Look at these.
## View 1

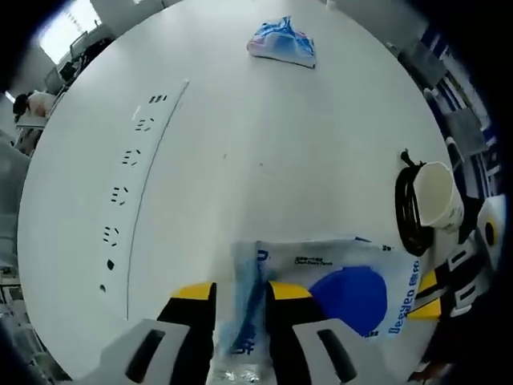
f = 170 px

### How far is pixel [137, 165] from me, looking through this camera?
6.3 inches.

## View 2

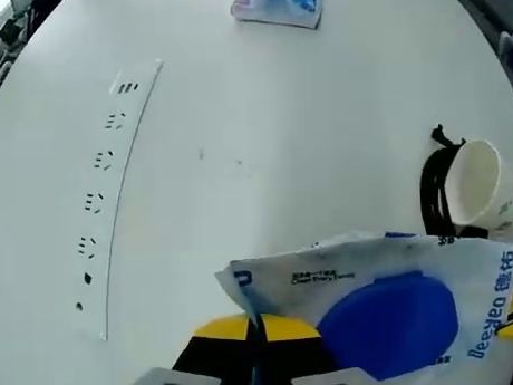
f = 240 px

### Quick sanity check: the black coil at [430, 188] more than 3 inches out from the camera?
Yes.

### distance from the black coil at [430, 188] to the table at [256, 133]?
6.4 inches.

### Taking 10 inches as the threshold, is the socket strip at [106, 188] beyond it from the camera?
No.

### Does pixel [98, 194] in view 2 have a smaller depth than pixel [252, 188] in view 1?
No.

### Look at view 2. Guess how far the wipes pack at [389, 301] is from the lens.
4.3 inches.

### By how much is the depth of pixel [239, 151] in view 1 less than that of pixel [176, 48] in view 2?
3.1 inches.

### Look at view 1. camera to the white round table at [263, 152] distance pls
6.1 inches.

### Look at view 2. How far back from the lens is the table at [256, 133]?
7.9 inches.

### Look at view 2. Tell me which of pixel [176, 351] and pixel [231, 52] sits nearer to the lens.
Pixel [176, 351].

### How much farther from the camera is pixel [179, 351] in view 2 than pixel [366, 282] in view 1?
2.0 inches.

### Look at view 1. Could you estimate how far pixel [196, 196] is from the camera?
5.9 inches.

